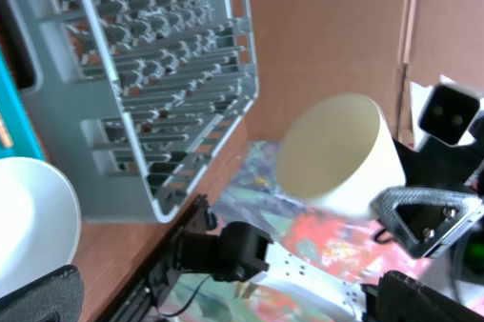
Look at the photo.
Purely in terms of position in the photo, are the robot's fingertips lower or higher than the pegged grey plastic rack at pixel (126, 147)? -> In the photo, the robot's fingertips appear lower than the pegged grey plastic rack at pixel (126, 147).
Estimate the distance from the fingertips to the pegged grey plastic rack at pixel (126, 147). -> 22.9 cm, roughly.
